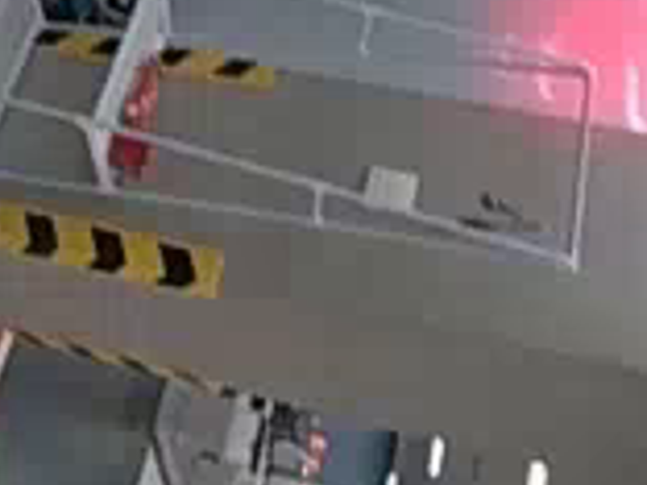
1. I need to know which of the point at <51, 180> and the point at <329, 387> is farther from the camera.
The point at <329, 387>.
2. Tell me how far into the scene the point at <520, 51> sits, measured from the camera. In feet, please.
8.0 ft.
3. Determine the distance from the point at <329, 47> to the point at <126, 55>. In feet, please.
2.2 ft.
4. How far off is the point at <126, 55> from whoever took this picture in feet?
7.1 ft.
